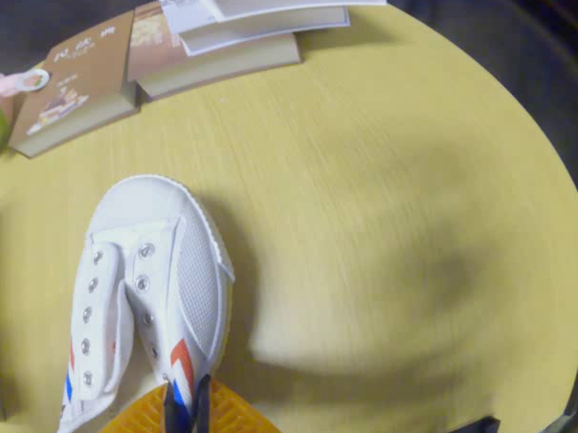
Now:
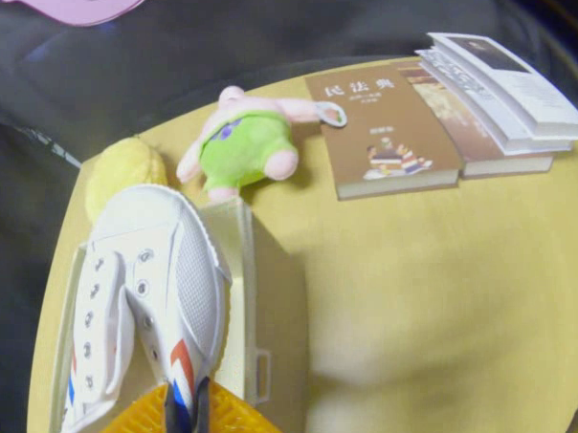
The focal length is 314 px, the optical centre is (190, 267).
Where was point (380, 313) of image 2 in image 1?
[36, 263]
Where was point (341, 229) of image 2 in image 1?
[20, 187]
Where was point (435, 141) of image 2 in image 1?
[110, 73]
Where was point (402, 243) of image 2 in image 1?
[61, 188]
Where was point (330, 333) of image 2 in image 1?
[4, 287]
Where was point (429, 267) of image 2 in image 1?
[80, 208]
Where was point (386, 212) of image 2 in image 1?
[55, 161]
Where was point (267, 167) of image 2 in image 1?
out of view
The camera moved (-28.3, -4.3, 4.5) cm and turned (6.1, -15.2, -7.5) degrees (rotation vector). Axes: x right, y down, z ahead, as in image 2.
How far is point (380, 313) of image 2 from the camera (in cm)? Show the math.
In image 1: (36, 263)
Lens distortion: too large to triangulate
Depth ~ 29.2 cm
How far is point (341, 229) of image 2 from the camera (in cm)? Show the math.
In image 1: (20, 187)
Lens distortion: too large to triangulate
Depth ~ 34.9 cm
